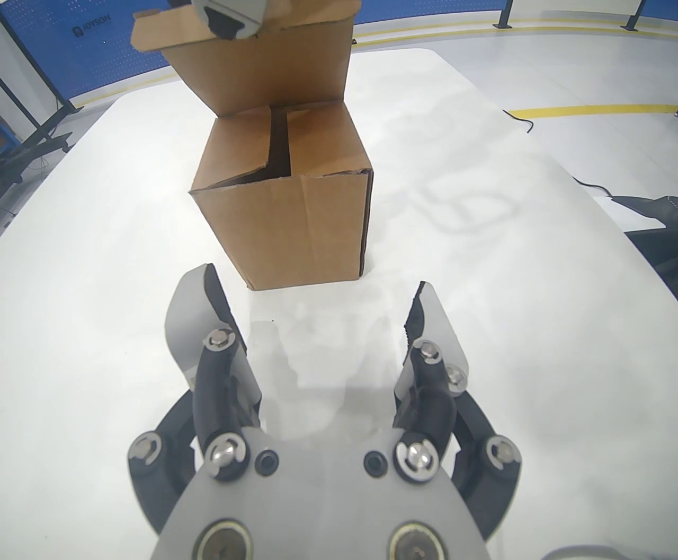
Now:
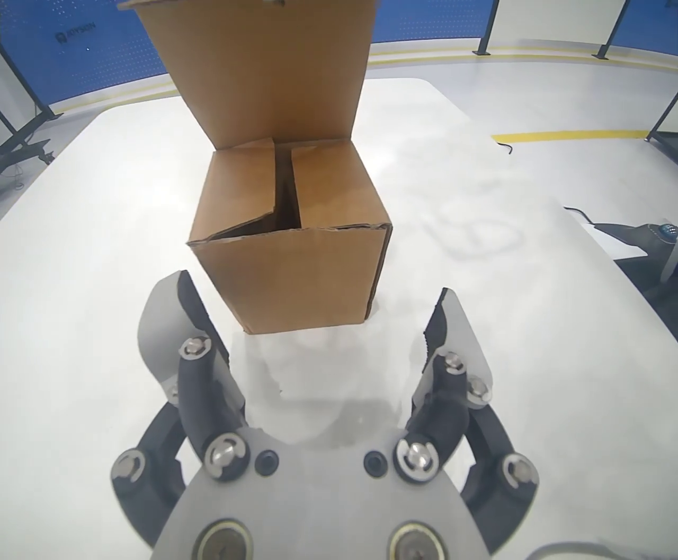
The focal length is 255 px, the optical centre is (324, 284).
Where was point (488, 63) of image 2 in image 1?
[509, 36]
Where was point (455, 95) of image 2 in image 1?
[473, 70]
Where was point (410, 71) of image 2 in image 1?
[427, 47]
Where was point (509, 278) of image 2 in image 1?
[493, 241]
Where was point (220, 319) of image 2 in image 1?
[225, 277]
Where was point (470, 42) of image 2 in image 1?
[490, 15]
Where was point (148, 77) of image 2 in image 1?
[162, 67]
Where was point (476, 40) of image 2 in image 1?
[497, 13]
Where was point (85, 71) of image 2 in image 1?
[101, 64]
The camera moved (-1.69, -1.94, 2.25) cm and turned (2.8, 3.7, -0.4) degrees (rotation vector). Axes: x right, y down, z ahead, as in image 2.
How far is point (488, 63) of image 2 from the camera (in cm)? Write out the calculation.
In image 1: (509, 36)
Lens distortion: too large to triangulate
Depth ≈ 229.5 cm
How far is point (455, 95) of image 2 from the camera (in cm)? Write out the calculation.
In image 1: (473, 70)
Lens distortion: too large to triangulate
Depth ≈ 185.9 cm
